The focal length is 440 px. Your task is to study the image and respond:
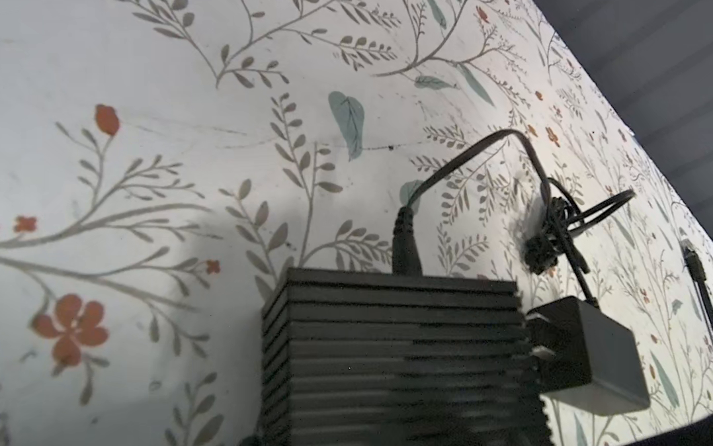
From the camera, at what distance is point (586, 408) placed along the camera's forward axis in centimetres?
19.1

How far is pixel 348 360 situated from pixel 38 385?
5.9cm

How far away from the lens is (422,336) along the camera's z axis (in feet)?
0.347

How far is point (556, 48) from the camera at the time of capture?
1.454ft

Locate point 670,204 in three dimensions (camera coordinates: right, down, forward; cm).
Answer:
(34.7, -2.0, 47.1)

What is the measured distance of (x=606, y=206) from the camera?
29.2 centimetres

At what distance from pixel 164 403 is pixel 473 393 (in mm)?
69

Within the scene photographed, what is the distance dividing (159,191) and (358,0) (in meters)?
0.155

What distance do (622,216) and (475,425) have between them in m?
0.314

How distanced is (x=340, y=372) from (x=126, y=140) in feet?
0.259

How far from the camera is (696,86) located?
1.571 ft

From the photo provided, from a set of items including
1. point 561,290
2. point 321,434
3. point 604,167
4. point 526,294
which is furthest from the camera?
point 604,167

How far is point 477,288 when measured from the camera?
116 millimetres

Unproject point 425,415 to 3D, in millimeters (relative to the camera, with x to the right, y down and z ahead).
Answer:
(16, 39, 99)

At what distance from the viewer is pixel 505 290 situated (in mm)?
119

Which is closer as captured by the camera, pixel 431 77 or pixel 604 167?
pixel 431 77

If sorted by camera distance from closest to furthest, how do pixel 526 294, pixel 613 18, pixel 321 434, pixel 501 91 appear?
pixel 321 434, pixel 526 294, pixel 501 91, pixel 613 18

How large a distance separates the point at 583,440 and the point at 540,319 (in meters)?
0.055

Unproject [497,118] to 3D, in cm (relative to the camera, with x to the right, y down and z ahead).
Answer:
(8.9, -6.1, 27.4)

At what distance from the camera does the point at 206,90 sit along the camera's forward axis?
142 mm

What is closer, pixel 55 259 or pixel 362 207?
pixel 55 259

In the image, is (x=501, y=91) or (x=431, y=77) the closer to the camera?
(x=431, y=77)

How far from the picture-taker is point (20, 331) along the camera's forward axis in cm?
9.1
